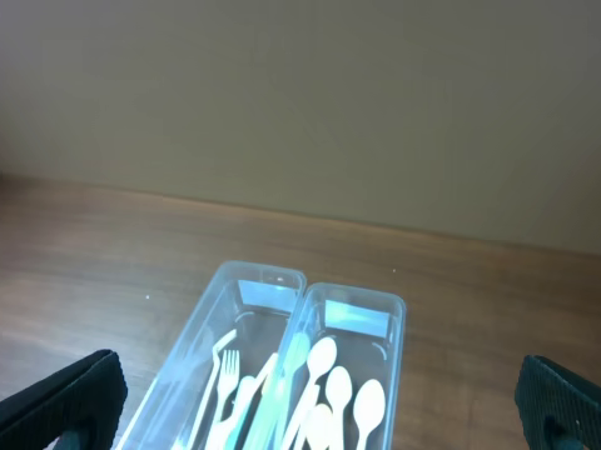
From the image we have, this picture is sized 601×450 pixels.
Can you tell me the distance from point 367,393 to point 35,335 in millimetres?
517

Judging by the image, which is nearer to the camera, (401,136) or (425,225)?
(401,136)

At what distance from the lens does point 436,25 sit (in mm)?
506

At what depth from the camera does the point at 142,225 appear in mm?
831

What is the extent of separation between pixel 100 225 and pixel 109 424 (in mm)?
834

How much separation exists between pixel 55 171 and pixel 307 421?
82.8 centimetres

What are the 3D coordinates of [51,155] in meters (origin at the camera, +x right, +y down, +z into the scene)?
(-0.555, -0.156, 0.928)

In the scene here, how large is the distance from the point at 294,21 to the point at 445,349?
50.7 cm

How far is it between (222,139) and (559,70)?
20.99 inches

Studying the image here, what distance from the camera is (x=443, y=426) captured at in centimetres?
49.0

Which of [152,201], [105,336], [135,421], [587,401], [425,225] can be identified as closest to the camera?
[587,401]

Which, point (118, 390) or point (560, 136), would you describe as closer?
point (118, 390)

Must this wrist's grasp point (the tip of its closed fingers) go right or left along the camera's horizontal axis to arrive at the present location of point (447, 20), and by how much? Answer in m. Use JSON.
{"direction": "right", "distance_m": 0.181}

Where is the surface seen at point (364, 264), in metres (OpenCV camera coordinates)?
(0.113, 0.068, 0.701)

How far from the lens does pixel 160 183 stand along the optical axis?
0.883m

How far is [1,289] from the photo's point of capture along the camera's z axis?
0.731 metres

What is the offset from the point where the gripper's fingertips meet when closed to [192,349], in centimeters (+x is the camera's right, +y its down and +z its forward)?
(-14.6, 13.0, 44.8)

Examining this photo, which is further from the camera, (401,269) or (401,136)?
(401,269)

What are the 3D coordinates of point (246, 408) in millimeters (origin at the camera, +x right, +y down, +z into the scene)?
(-70, 238, 529)

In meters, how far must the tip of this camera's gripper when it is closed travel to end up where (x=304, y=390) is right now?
0.479

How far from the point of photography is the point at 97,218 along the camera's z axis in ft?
2.824

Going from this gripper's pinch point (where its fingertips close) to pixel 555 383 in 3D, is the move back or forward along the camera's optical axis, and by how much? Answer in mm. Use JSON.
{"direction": "back", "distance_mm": 17}

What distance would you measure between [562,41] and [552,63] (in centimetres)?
2.7

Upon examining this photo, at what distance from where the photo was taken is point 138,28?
643 millimetres

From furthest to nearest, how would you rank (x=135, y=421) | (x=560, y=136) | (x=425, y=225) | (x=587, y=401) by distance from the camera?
(x=425, y=225) > (x=560, y=136) > (x=135, y=421) > (x=587, y=401)

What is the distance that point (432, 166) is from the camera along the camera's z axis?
0.649m

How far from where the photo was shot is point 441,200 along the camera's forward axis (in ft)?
2.266
